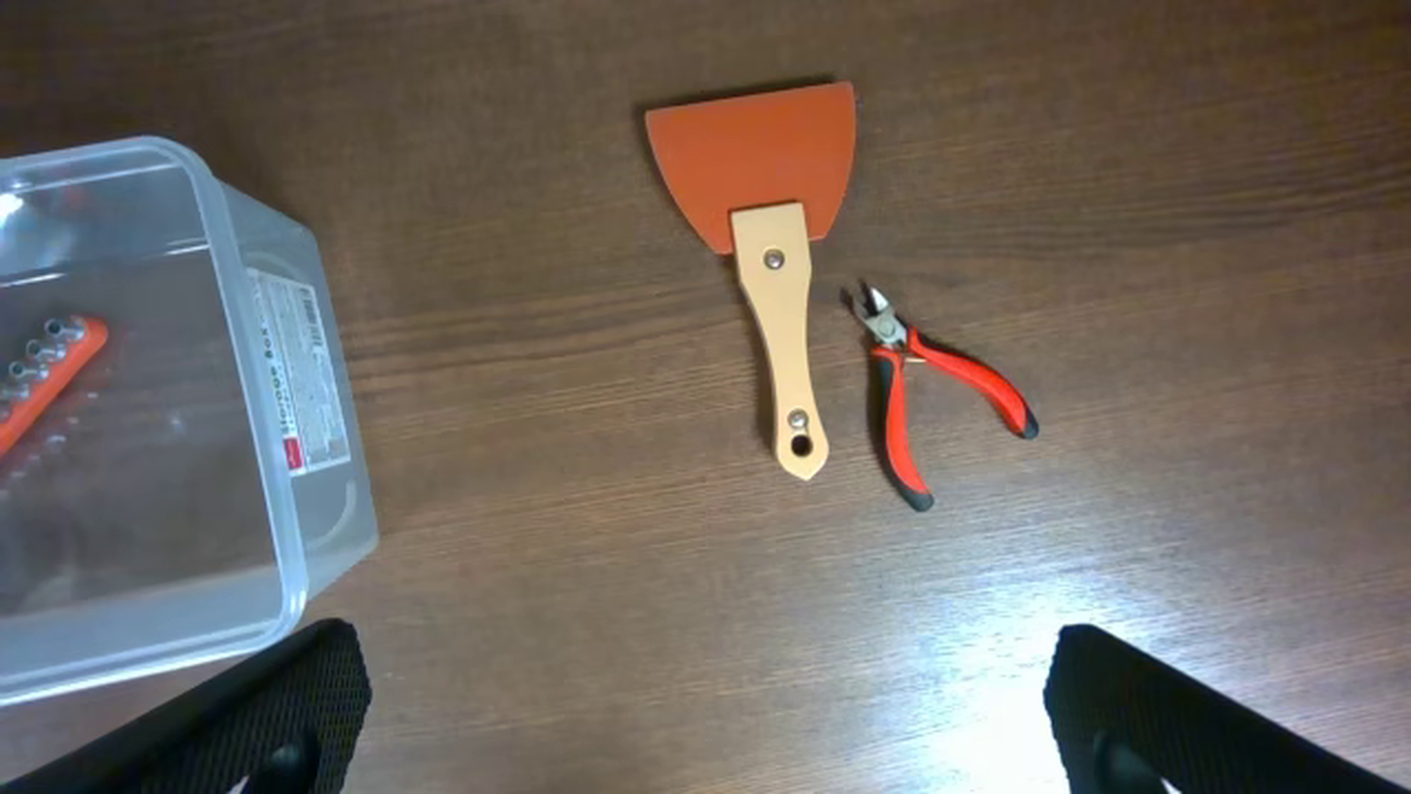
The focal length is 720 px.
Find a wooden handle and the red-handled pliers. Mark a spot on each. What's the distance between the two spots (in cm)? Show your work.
Wooden handle: pixel (772, 230), depth ≈ 33.6 cm
Red-handled pliers: pixel (905, 342), depth ≈ 34.7 cm
Gap in the image plane ≈ 8.3 cm
Depth gap = 34.7 − 33.6 = 1.1 cm
Distance = √(gap in the image plane² + depth gap²) = √(8.3² + 1.1²) = 8.4 cm
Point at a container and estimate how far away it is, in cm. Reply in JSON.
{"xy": [188, 519], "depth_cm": 35.0}
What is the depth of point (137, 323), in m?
0.35
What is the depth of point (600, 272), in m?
0.35
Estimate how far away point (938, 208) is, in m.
0.35
